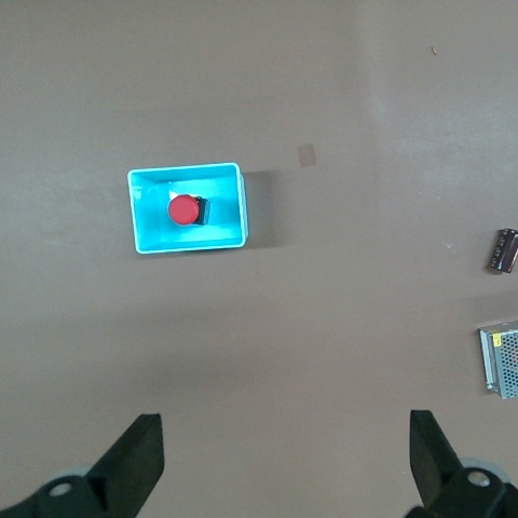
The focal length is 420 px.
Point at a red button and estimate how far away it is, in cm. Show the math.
Location: (183, 207)
Opposite edges: (168, 209), (199, 209)
Span in pixels = 199 - 168 = 31 px
Actual span ≈ 3.9 cm
Depth = focal length × actual span / span in pixels = 420 × 3.9 / 31 = 52.8 cm
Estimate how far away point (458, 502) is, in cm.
9.6
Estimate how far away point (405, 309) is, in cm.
62.8
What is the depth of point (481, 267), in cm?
62.0
